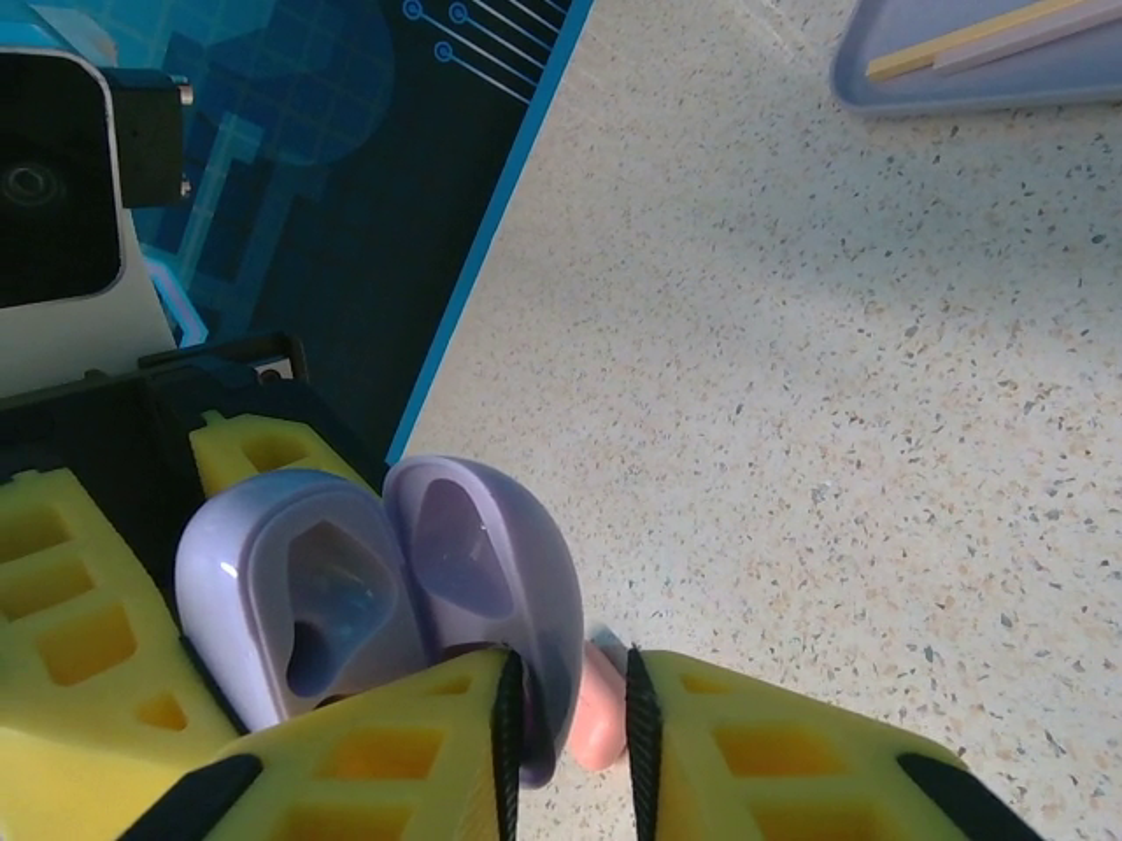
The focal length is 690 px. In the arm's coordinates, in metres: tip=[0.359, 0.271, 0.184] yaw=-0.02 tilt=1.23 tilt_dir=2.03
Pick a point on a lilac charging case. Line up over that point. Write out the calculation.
Lilac charging case: pixel (488, 561)
Going straight down, the gripper lands at: (573, 682)
Error right in the picture ≈ -0.001 m
Error up in the picture ≈ 0.015 m
Picture right, in the arm's axes = (cos(yaw), sin(yaw)) = (cos(-0.02), sin(-0.02)) = (1.000, -0.020)
Picture up, in the arm's axes = (-sin(yaw), cos(yaw)) = (0.020, 1.000)
Move = error right × picture right + error up × picture up = -0.001 × (1.000, -0.020) + 0.015 × (0.020, 1.000) = (-0.001, 0.015) m
New position = tip + move = (0.359, 0.271) + (-0.001, 0.015) = (0.358, 0.286) m
Length of the move = √((-0.001)² + 0.015²) = 0.015 m
Lined up already (within 0.02 m)? 0.015 < 0.02, so yes
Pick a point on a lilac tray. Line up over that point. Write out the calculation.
Lilac tray: pixel (1077, 69)
Going straight down, the gripper lands at: (573, 682)
Error right in the picture ≈ 0.071 m
Error up in the picture ≈ 0.206 m
Picture right, in the arm's axes = (cos(yaw), sin(yaw)) = (cos(-0.02), sin(-0.02)) = (1.000, -0.020)
Picture up, in the arm's axes = (-sin(yaw), cos(yaw)) = (0.020, 1.000)
Move = error right × picture right + error up × picture up = 0.071 × (1.000, -0.020) + 0.206 × (0.020, 1.000) = (0.075, 0.205) m
New position = tip + move = (0.359, 0.271) + (0.075, 0.205) = (0.434, 0.476) m
Length of the move = √(0.075² + 0.205²) = 0.218 m
Lined up already (within 0.02 m)? 0.218 ≥ 0.02, so no
